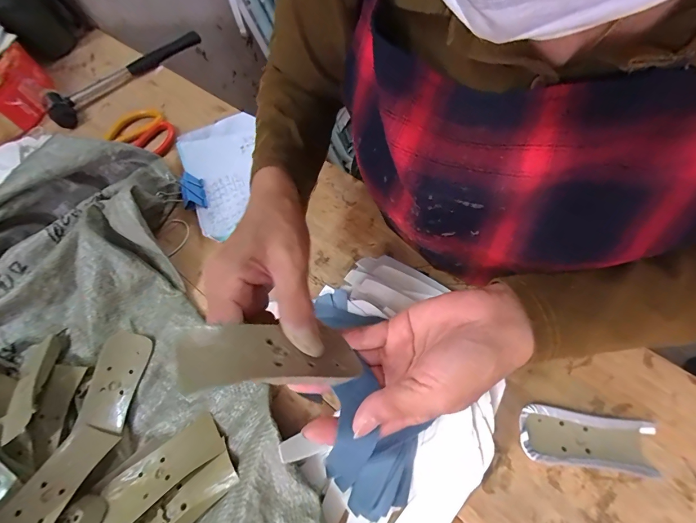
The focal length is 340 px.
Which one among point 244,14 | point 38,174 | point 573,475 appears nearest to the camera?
point 573,475

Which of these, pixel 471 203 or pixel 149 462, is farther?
pixel 149 462

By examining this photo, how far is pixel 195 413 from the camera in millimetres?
333

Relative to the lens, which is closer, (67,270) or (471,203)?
(471,203)

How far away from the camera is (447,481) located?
11.31 inches

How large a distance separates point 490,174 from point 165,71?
2.034ft

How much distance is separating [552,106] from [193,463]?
1.238ft

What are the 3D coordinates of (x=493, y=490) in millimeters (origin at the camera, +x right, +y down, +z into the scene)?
(127, 200, 297)

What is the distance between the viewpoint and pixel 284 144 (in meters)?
0.29

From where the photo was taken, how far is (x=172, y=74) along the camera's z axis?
0.58 metres

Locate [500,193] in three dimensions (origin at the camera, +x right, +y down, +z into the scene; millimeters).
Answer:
(87, -39, 195)

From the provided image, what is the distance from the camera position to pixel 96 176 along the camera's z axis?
0.45m

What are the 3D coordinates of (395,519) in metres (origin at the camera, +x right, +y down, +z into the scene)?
(0.040, 0.222, 0.293)

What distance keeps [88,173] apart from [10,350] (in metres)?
0.22

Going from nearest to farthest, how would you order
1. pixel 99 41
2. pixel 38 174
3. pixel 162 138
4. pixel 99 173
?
pixel 38 174
pixel 99 173
pixel 162 138
pixel 99 41

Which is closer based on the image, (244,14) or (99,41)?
(99,41)

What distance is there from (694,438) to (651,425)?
3.5 centimetres

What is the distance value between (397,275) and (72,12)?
765mm

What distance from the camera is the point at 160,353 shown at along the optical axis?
1.196 ft

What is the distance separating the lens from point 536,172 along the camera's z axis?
18.0 cm

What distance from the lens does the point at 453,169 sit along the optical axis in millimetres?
206

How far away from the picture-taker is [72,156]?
40.3cm

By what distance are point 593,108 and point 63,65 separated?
2.581 ft
